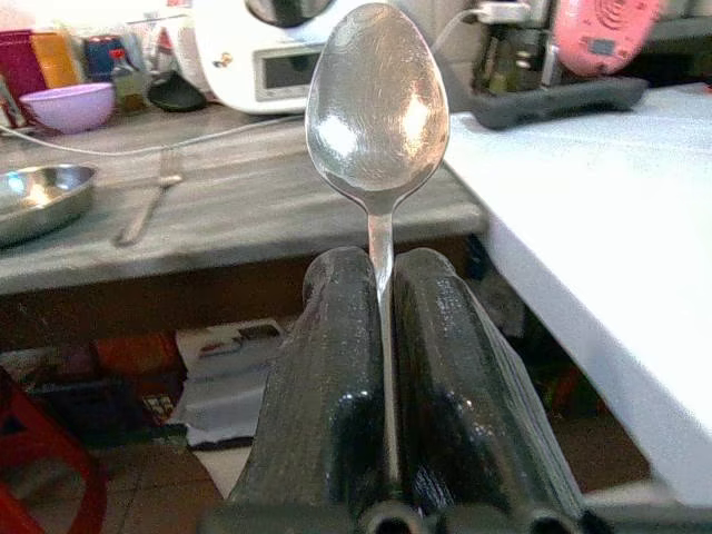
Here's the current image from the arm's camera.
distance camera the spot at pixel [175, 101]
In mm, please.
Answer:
I'd estimate 808mm.
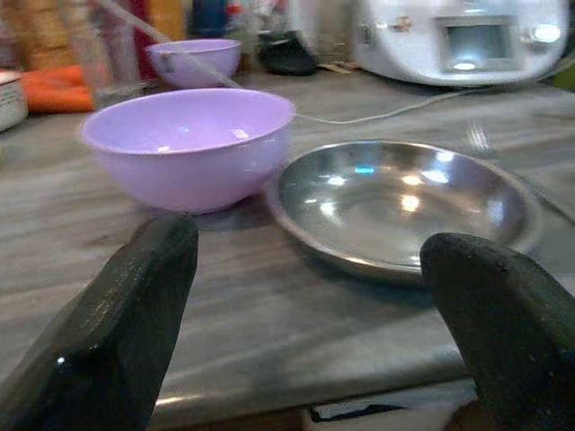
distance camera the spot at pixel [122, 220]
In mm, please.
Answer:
I'd estimate 251mm.
